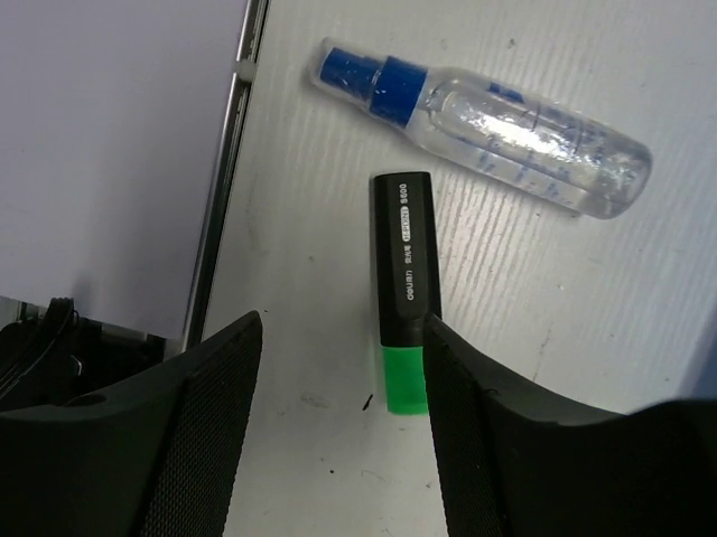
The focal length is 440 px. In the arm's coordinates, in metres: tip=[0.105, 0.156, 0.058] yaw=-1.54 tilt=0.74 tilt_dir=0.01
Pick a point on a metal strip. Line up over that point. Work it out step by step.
Metal strip: at (230, 169)
Going straight down, the gripper lands at: (343, 295)
Gap right in the image ≈ -0.049 m
Gap up in the image ≈ 0.056 m
Image right, in the arm's axes = (cos(yaw), sin(yaw)) = (cos(-1.54), sin(-1.54)) = (0.031, -1.000)
Image up, in the arm's axes = (-sin(yaw), cos(yaw)) = (1.000, 0.031)
Move = gap right * image right + gap up * image up = -0.049 * (0.031, -1.000) + 0.056 * (1.000, 0.031) = (0.054, 0.051) m
Target = tip + move = (0.105, 0.156) + (0.054, 0.051) = (0.159, 0.207) m
Length of the move = sqrt(0.054^2 + 0.051^2) = 0.074 m
Lined up before the move (within 0.02 m)? 0.074 >= 0.02, so no
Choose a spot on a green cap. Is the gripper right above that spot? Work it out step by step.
Green cap: at (406, 380)
Going straight down, the gripper lands at: (343, 295)
Gap right in the image ≈ 0.027 m
Gap up in the image ≈ -0.035 m
Image right, in the arm's axes = (cos(yaw), sin(yaw)) = (cos(-1.54), sin(-1.54)) = (0.031, -1.000)
Image up, in the arm's axes = (-sin(yaw), cos(yaw)) = (1.000, 0.031)
Move = gap right * image right + gap up * image up = 0.027 * (0.031, -1.000) + (-0.035) * (1.000, 0.031) = (-0.034, -0.028) m
Target = tip + move = (0.105, 0.156) + (-0.034, -0.028) = (0.071, 0.128) m
Length of the move = sqrt((-0.034)^2 + (-0.028)^2) = 0.044 m
Lined up (within 0.02 m)? 0.044 >= 0.02, so no
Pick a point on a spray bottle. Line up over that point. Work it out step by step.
Spray bottle: at (504, 124)
Going straight down, the gripper lands at: (343, 295)
Gap right in the image ≈ 0.059 m
Gap up in the image ≈ 0.069 m
Image right, in the arm's axes = (cos(yaw), sin(yaw)) = (cos(-1.54), sin(-1.54)) = (0.031, -1.000)
Image up, in the arm's axes = (-sin(yaw), cos(yaw)) = (1.000, 0.031)
Move = gap right * image right + gap up * image up = 0.059 * (0.031, -1.000) + 0.069 * (1.000, 0.031) = (0.071, -0.057) m
Target = tip + move = (0.105, 0.156) + (0.071, -0.057) = (0.176, 0.099) m
Length of the move = sqrt(0.071^2 + (-0.057)^2) = 0.091 m
Lined up before the move (within 0.02 m)? 0.091 >= 0.02, so no
